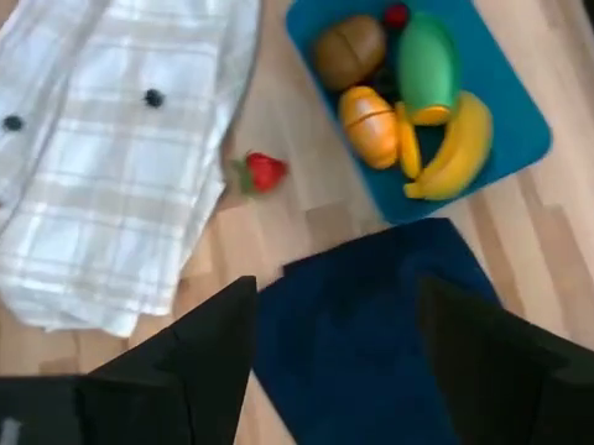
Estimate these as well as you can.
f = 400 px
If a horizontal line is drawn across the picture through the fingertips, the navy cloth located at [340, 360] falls below it.
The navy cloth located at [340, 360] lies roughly 0.231 metres from the fingertips.
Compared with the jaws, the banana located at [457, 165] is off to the right.
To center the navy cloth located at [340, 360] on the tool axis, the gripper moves 0.019 metres to the right and 0.159 metres down.
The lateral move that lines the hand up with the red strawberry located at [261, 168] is 0.045 metres to the left.
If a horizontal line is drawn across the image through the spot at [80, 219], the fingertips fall below it.
